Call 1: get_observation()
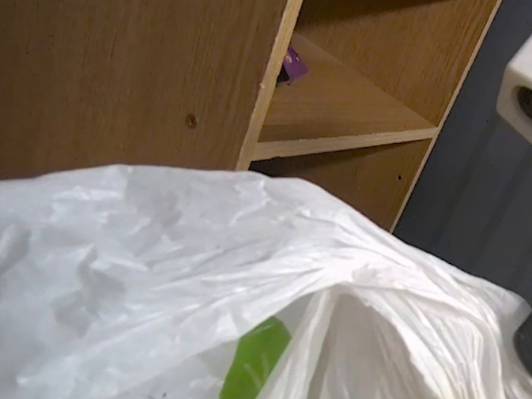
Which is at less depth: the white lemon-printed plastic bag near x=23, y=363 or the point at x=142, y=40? Of the point at x=142, y=40 and the white lemon-printed plastic bag near x=23, y=363, the one nearer the lens is the white lemon-printed plastic bag near x=23, y=363.
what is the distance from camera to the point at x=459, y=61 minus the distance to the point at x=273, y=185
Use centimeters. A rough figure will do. In this image, the point at x=459, y=61 is behind the point at x=273, y=185 by roughly 37 cm.
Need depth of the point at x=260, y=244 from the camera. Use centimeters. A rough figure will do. Measured from the camera, the point at x=260, y=244 is 16 cm away.
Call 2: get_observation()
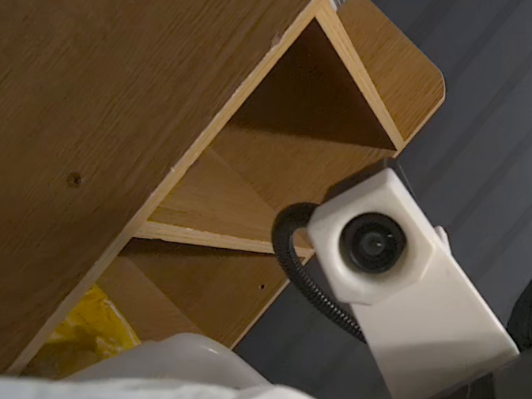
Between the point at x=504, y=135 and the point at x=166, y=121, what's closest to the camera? Between the point at x=504, y=135 and the point at x=166, y=121, the one that comes first in depth is the point at x=166, y=121.
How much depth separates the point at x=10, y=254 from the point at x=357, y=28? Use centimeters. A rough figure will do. In this image, the point at x=357, y=28 is behind the point at x=10, y=254 by roughly 27 cm.
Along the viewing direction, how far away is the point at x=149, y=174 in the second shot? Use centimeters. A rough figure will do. In camera coordinates, the point at x=149, y=174 in the second shot has a depth of 33 cm.
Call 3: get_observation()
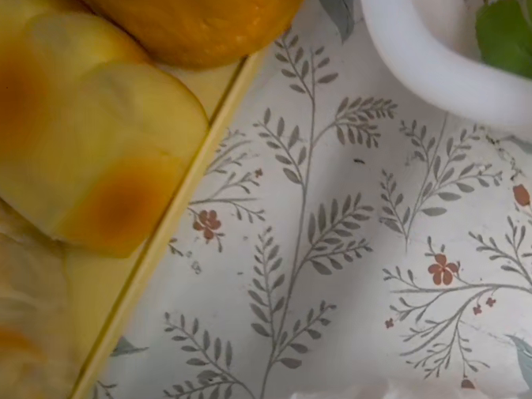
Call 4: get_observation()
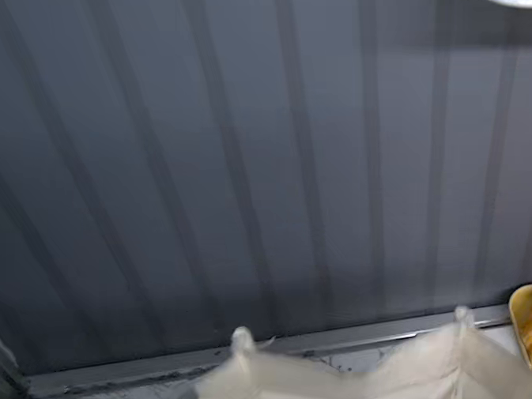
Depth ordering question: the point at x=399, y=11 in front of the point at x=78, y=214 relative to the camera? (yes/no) yes
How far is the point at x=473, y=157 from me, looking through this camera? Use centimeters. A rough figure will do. From the viewpoint of this photo, the point at x=473, y=157 is 47 cm away.
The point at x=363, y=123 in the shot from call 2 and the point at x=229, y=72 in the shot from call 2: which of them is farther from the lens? Looking at the point at x=363, y=123 in the shot from call 2 and the point at x=229, y=72 in the shot from call 2, the one further back is the point at x=363, y=123 in the shot from call 2.
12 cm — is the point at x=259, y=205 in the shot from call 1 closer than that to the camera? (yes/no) no
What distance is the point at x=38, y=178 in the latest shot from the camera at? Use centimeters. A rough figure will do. In camera coordinates, the point at x=38, y=178 in the latest shot has a depth of 49 cm.
